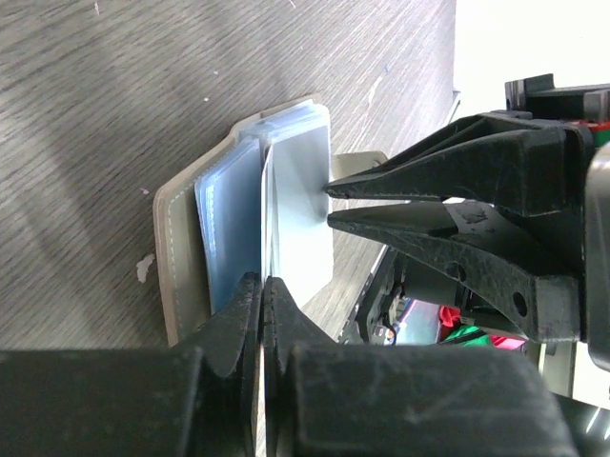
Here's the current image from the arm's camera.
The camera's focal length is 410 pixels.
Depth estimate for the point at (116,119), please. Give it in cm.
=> 12.1 cm.
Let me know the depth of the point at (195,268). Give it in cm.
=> 12.7 cm.
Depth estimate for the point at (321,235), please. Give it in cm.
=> 22.1 cm.
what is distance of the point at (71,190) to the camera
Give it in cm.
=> 11.2 cm.
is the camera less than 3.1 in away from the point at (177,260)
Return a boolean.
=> False
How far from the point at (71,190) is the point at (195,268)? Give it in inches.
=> 1.7 in.
